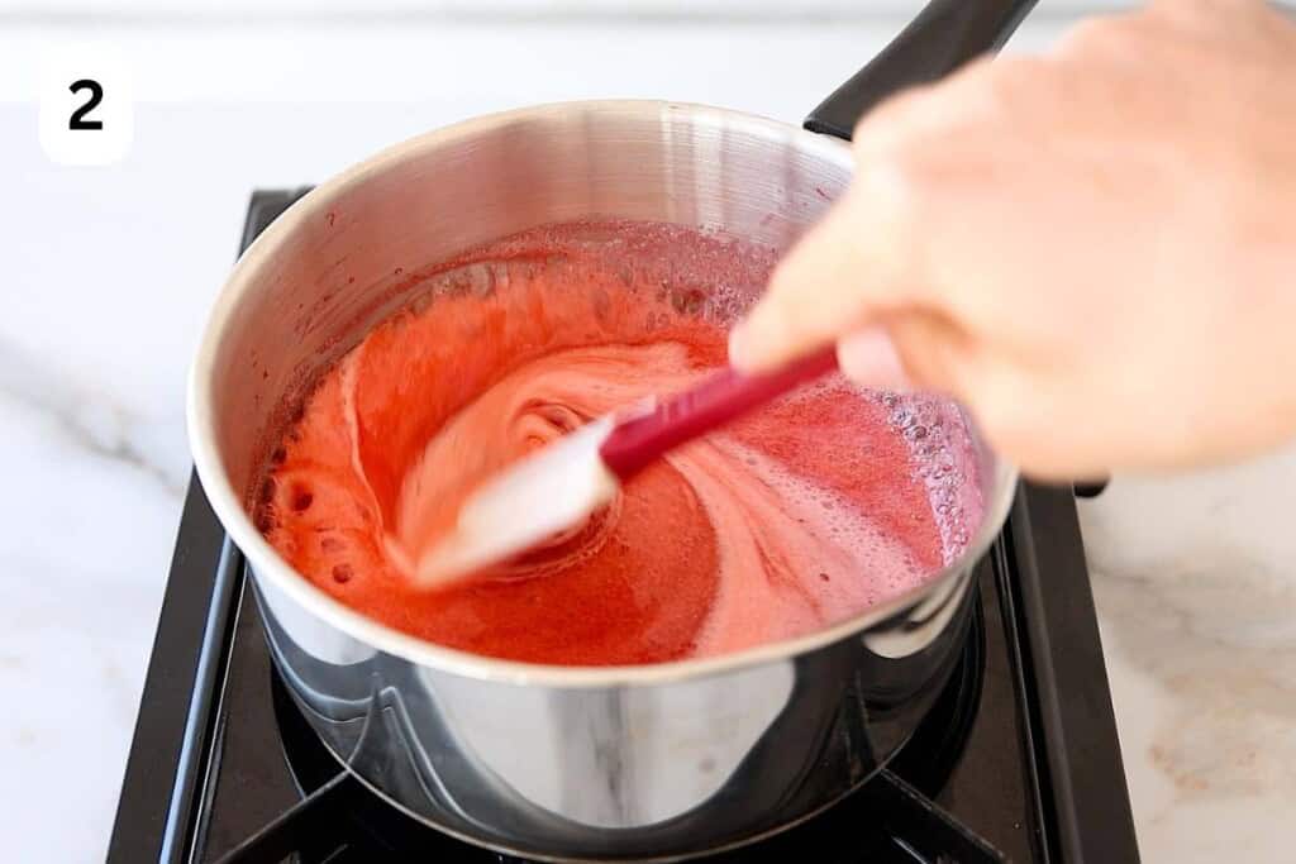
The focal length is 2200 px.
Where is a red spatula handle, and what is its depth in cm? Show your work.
Pixel: (703, 411)
Opposite edges: (601, 454), (834, 352)
Apparent span = sqrt((834 - 601)^2 + (454 - 352)^2) = 254 px
Real span ≈ 5.4 cm
Distance = focal length * real span / apparent span = 2200 * 5.4 / 254 = 46.8 cm
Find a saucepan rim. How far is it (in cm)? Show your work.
Pixel: (433, 650)
Opposite edges: (200, 345), (977, 559)
Apparent span = sqrt((977 - 200)^2 + (559 - 345)^2) = 806 px
Real span ≈ 17.2 cm
Distance = focal length * real span / apparent span = 2200 * 17.2 / 806 = 46.9 cm
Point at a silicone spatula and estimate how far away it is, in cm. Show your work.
Pixel: (594, 467)
Opposite edges: (415, 568), (830, 345)
Apparent span = sqrt((830 - 415)^2 + (568 - 345)^2) = 471 px
Real span ≈ 10.8 cm
Distance = focal length * real span / apparent span = 2200 * 10.8 / 471 = 50.4 cm
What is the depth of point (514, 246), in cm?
61.1
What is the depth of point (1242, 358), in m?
0.37
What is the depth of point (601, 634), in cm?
54.3
